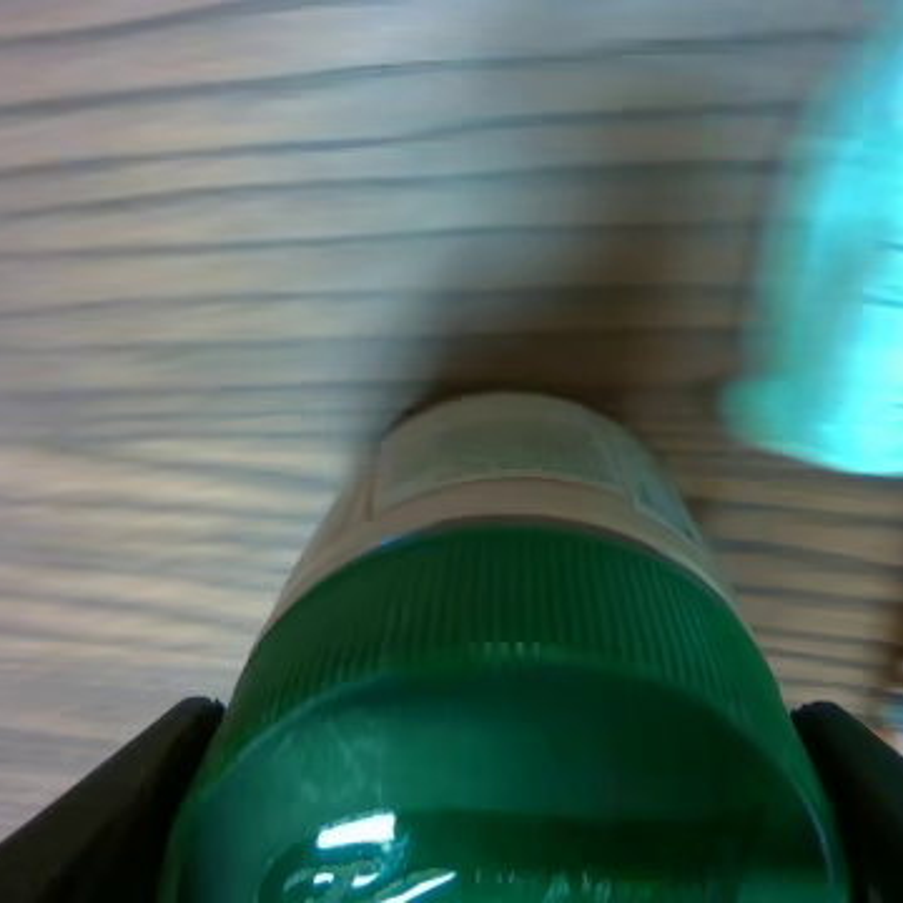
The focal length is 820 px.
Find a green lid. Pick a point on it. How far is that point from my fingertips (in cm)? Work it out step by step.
Where the fingertips would meet: pixel (532, 747), depth ≈ 9.5 cm
Green lid: pixel (505, 738), depth ≈ 7.0 cm
Forward = object depth - fingertip depth = 7.0 - 9.5 = -2.5 cm
Right of the fingertips ≈ -0.2 cm
Down from the fingertips ≈ -1.0 cm
Total distance = √(forward² + right² + down²) = √((-2.5)² + (-0.2)² + (-1.0)²) = 2.7 cm
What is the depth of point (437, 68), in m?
0.125
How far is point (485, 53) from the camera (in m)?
0.124
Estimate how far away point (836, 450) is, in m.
0.130
